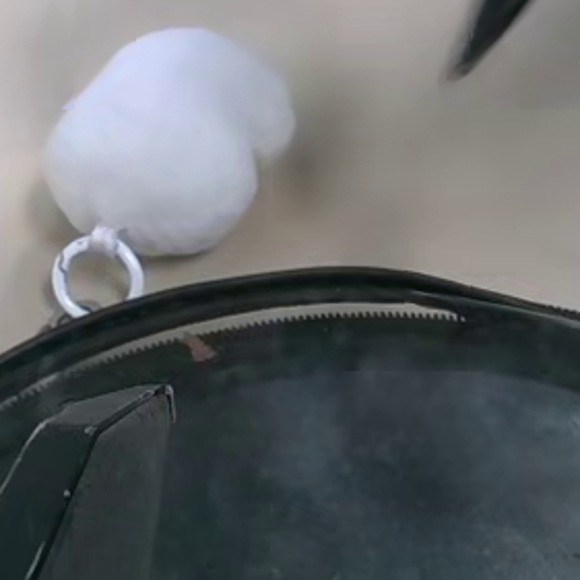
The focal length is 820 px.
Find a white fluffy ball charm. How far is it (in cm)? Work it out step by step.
Position in the image: (157, 149)
Opposite edges: (73, 99), (220, 238)
Size in pixels = √((220 - 73)² + (238 - 99)²) = 202 px
Real size ≈ 4.7 cm
Distance = focal length · real size / size in pixels = 820 · 4.7 / 202 = 19.1 cm
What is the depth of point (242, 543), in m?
0.141
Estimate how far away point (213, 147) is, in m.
0.189
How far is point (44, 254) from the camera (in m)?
0.192
